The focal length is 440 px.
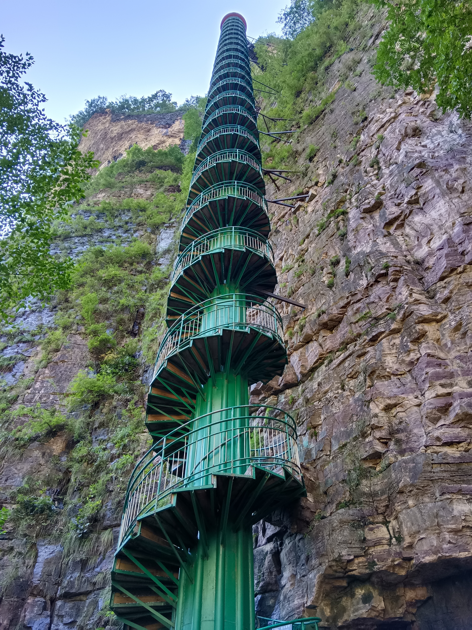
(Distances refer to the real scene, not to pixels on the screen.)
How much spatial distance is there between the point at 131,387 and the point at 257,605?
1031 cm

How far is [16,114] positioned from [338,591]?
12.6 meters

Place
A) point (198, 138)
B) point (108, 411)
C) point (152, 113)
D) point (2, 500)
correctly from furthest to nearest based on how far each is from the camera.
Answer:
point (152, 113)
point (198, 138)
point (108, 411)
point (2, 500)

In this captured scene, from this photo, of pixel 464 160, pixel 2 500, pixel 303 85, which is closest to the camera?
pixel 464 160

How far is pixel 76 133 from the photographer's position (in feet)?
39.0

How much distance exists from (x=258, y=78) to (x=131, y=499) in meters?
26.4

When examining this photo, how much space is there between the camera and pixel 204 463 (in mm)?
7691

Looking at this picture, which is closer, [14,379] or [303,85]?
[14,379]

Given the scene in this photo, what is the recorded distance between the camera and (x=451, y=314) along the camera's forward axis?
769 cm

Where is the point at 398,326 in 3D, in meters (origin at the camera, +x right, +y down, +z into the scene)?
(3.04, 0.21, 8.23)

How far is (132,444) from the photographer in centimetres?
1473

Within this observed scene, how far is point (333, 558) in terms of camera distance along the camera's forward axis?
664cm

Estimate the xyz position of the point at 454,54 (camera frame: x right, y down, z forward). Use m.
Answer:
(4.04, -4.81, 8.13)

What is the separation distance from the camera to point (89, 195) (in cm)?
3234

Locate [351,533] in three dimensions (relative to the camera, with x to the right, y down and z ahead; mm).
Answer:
(1767, 3332, 6727)

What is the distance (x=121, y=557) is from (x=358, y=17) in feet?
75.1

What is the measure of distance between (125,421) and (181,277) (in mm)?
7132

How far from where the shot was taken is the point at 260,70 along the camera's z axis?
97.5 ft

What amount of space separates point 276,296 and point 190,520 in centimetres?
607

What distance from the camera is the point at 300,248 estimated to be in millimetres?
13625

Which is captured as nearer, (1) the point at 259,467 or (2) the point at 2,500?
(1) the point at 259,467

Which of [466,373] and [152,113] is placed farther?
[152,113]

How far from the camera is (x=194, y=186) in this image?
14828mm
